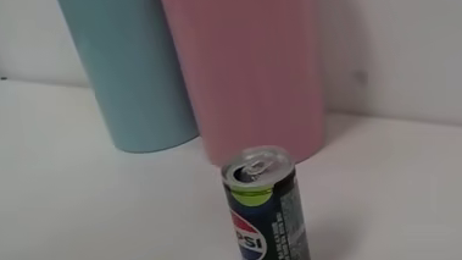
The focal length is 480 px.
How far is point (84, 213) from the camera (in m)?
0.524
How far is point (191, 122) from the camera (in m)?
0.622
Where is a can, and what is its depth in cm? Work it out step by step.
Location: (266, 225)
Opposite edges: (234, 227), (303, 215)
Apparent size = sqrt((303 - 234)^2 + (227 - 215)^2) = 70 px
Actual size ≈ 4.9 cm
Distance from the camera = focal length * actual size / apparent size = 480 * 4.9 / 70 = 33.6 cm
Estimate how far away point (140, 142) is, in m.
0.617
